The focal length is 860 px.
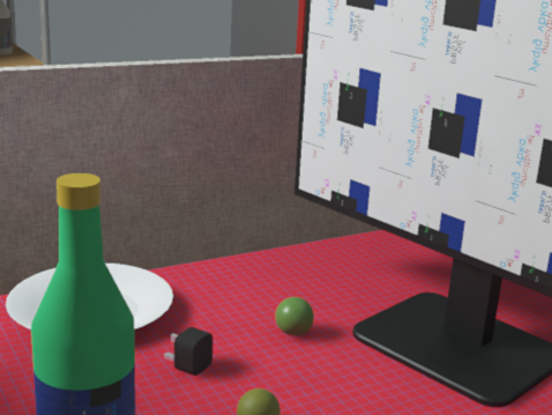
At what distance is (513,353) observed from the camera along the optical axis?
99.8 centimetres

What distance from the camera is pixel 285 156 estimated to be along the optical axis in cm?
143.3

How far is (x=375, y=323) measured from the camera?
1.052 m

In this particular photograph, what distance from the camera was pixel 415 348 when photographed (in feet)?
3.276

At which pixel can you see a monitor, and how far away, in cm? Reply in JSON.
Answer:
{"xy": [541, 136], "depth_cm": 87.9}

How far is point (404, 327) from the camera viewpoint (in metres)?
1.044

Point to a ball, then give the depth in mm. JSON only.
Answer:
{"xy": [295, 316], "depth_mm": 1008}

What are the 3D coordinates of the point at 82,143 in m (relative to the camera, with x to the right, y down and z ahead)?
(-0.278, -0.091, 1.261)

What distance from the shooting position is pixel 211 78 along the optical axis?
132.1cm

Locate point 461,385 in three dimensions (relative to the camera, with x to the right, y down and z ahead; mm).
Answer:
(202, 194, 928)

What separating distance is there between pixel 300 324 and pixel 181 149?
1.427 ft

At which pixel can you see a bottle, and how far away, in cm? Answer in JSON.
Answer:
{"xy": [84, 383], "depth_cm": 64.5}

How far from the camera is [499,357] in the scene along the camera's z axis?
0.987 metres

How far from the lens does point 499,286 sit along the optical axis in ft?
3.261
